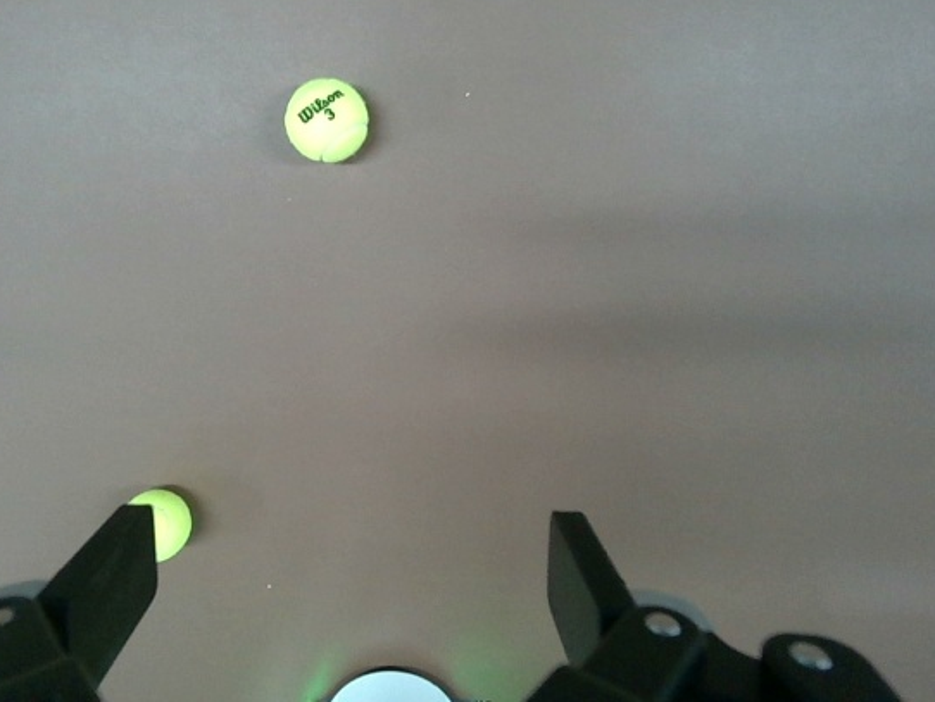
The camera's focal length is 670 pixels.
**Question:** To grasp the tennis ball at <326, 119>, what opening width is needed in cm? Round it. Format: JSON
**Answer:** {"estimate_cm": 7}

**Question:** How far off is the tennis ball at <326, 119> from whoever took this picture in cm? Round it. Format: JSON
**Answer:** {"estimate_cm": 53}

